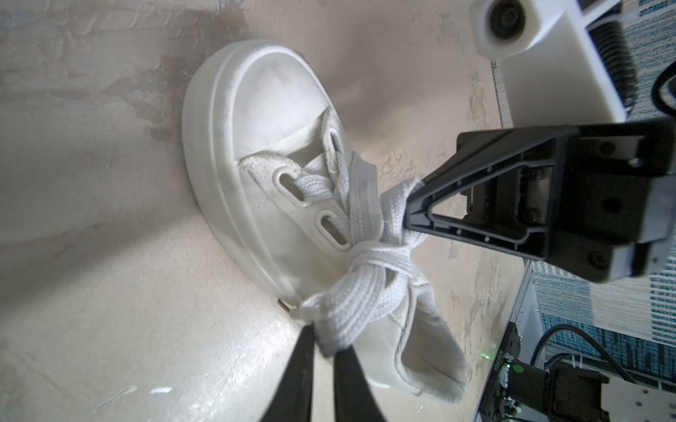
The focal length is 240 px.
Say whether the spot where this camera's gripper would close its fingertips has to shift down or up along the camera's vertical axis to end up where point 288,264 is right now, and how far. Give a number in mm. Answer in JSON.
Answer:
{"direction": "up", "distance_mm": 20}

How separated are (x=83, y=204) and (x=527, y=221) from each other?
0.737ft

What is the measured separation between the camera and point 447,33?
356 mm

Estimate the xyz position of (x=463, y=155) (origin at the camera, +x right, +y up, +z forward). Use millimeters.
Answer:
(82, 27, 140)

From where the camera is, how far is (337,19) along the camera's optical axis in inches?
8.55

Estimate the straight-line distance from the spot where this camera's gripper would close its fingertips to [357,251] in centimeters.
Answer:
3.9

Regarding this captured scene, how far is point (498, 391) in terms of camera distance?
0.42 meters

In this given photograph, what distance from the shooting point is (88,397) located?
112 mm

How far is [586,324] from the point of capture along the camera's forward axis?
597mm

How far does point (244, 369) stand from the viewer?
0.16 m

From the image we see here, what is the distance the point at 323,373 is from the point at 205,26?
0.25m

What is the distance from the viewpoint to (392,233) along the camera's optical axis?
120 millimetres

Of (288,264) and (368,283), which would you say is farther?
(288,264)

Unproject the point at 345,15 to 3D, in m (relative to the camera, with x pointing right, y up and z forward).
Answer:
(0.021, 0.167, 0.224)

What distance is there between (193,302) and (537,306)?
33.25 inches

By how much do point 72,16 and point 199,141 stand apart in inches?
3.13

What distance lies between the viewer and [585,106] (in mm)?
120

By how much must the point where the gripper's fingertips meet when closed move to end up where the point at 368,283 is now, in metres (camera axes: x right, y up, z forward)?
(0.019, 0.020, 0.003)

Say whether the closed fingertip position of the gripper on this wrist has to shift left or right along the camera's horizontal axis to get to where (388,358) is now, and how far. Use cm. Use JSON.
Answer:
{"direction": "right", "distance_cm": 3.5}

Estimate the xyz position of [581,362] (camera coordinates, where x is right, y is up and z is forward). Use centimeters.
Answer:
(67.1, -38.6, 61.6)

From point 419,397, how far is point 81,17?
0.42 metres

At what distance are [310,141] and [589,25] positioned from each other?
0.15 meters

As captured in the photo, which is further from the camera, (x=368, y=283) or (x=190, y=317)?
(x=190, y=317)

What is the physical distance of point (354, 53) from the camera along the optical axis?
0.751 feet
